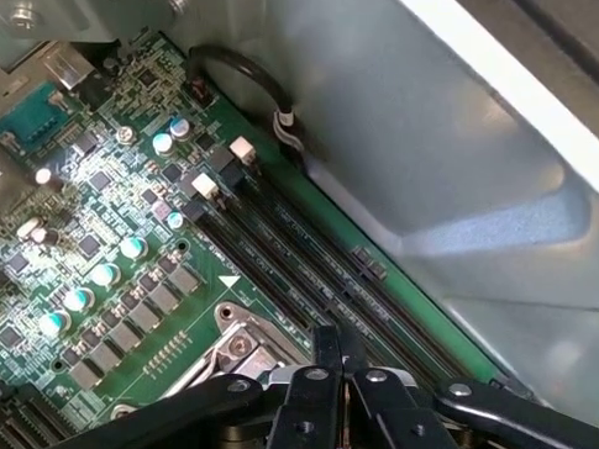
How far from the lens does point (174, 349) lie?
193 mm

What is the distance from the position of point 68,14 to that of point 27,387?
136 millimetres

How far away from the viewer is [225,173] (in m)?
0.186

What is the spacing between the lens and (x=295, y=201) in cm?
20.3

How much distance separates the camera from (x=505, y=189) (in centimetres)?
10.6

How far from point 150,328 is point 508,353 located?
0.452 ft

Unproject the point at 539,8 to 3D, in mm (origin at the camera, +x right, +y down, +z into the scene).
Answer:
(29, -26, 58)

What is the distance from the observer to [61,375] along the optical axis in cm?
18.8

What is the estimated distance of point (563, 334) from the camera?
5.13 inches

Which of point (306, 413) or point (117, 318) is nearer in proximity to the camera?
point (306, 413)

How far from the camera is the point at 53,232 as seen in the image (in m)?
0.189

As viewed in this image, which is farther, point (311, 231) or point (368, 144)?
point (311, 231)

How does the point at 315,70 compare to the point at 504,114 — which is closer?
the point at 504,114

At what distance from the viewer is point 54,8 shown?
0.132m

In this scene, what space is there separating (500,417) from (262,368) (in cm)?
10.5

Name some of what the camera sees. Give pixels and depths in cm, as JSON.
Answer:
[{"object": "socket", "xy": [231, 352], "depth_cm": 18.9}]

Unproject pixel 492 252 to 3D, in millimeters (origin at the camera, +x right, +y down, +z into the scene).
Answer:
(49, 7, 123)

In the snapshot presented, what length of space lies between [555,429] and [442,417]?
2.1 cm
